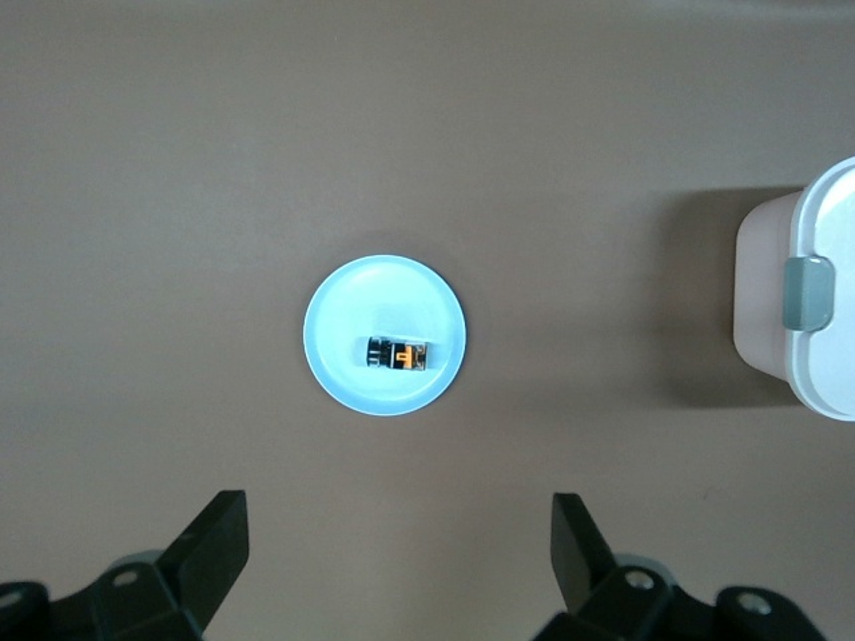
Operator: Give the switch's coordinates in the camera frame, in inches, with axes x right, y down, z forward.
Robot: -1.6, 1.3, 22.7
